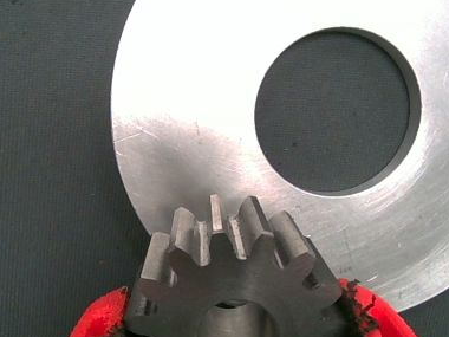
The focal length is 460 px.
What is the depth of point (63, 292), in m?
0.154
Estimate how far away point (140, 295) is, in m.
0.085
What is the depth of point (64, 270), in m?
0.153
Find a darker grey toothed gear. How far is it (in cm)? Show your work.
Location: (234, 296)
Edge pixels: (134, 289), (340, 336)
Apparent span = √((340 − 134)² + (336 − 289)²) = 211 px
Physical span ≈ 3.8 cm
Distance = focal length × physical span / apparent span = 460 × 3.8 / 211 = 8.3 cm
